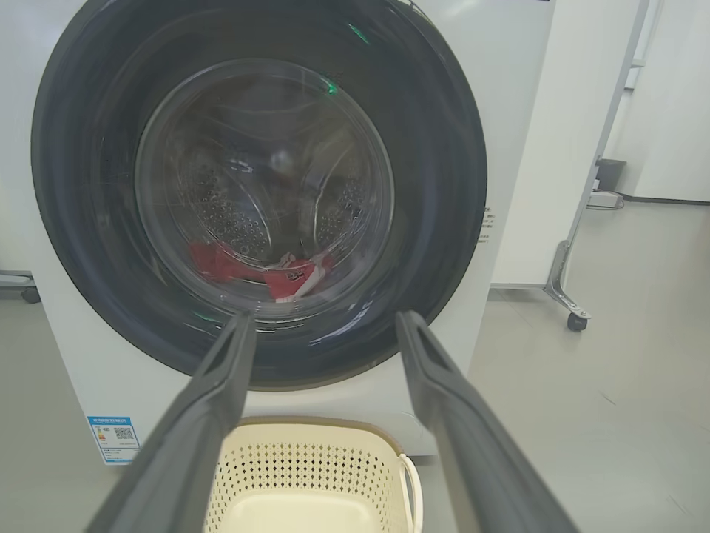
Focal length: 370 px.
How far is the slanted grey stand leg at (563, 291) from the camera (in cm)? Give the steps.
True span ~ 22.7 cm
Edge pixels: (554, 257), (575, 331)
Apparent span = sqrt((575 - 554)**2 + (331 - 257)**2) = 77 px
Depth = focal length * true span / apparent span = 370 * 22.7 / 77 = 109.1 cm
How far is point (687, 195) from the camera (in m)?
2.45
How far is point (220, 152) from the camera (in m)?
0.44
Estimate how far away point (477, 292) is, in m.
0.47
